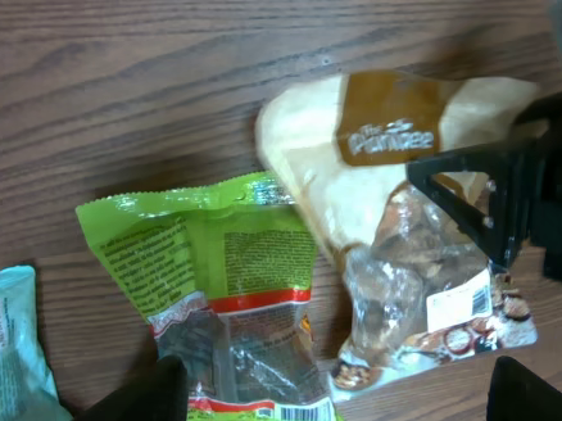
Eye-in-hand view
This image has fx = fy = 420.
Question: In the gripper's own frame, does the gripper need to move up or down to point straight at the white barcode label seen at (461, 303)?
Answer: It's down.

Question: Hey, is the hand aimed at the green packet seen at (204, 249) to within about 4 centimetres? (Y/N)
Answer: N

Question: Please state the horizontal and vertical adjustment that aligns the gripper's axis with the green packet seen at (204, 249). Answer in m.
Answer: It's 0.074 metres left and 0.043 metres down in the gripper's frame.

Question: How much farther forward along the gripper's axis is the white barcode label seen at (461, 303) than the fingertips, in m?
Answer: 0.161 metres in the pointing direction.

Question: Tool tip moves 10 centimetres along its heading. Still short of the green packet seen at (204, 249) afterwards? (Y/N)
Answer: Y

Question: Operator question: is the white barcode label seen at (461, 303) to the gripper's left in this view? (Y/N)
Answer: N

